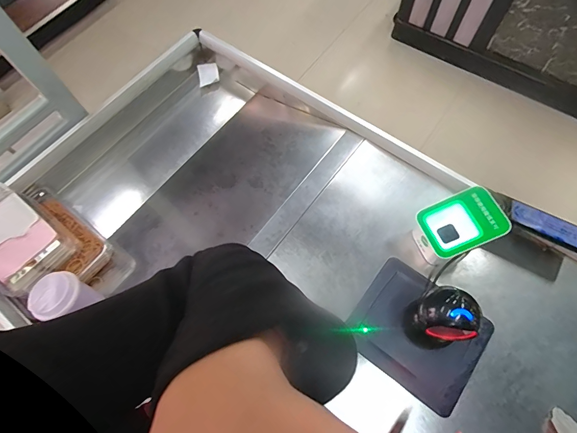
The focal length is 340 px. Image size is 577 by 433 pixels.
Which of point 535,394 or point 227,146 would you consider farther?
point 227,146

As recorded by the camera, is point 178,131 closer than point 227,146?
No

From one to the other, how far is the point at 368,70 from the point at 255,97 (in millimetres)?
1401

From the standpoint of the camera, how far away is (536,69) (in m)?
1.84

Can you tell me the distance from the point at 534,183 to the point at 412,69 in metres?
1.02

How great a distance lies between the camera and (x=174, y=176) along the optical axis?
891 mm

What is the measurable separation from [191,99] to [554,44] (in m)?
1.82

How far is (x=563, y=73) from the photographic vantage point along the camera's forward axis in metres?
1.76

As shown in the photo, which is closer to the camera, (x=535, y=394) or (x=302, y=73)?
(x=535, y=394)

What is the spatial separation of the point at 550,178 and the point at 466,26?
40.66 inches

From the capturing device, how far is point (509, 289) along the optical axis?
0.68 meters

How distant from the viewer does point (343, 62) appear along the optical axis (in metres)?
2.14

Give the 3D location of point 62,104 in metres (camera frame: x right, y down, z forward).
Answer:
(-0.542, -0.267, 0.824)

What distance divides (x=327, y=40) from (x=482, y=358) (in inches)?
81.45

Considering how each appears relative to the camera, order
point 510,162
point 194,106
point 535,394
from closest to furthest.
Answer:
point 535,394 < point 194,106 < point 510,162

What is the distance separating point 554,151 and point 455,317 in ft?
6.79

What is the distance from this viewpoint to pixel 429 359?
0.64 meters

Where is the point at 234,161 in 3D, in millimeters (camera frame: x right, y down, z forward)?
(-138, -141, 876)

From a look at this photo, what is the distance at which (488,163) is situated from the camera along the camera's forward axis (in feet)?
6.96

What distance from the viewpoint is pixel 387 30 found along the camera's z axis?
2247 mm

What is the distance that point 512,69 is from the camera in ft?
6.30

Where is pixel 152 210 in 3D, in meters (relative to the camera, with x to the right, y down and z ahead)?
(-0.333, -0.015, 0.839)

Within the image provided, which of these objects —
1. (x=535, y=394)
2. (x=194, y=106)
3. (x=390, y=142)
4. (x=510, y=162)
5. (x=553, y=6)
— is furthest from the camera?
(x=510, y=162)
